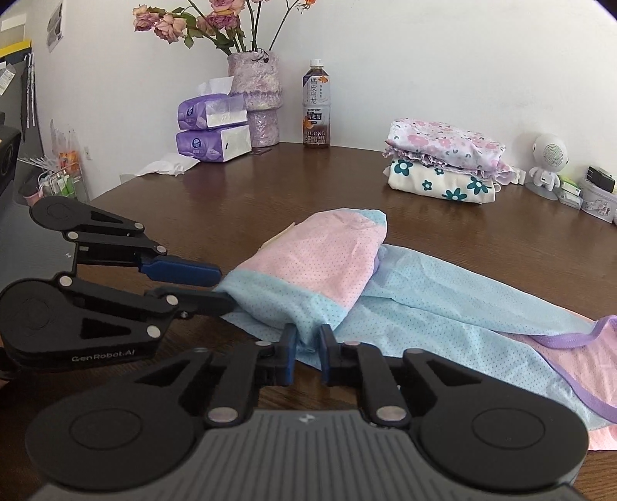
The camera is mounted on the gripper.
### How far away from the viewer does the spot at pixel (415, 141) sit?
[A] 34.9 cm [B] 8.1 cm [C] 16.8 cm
[A]

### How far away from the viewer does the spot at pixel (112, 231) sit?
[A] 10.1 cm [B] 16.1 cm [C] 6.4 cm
[B]

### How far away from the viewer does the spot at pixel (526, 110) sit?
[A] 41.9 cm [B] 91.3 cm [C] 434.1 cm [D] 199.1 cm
[A]

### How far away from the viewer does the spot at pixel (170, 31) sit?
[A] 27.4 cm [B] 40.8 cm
[B]

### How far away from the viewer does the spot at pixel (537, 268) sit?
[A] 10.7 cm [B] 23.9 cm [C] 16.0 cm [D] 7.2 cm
[B]

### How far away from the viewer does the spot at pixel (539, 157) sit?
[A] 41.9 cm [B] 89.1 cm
[A]

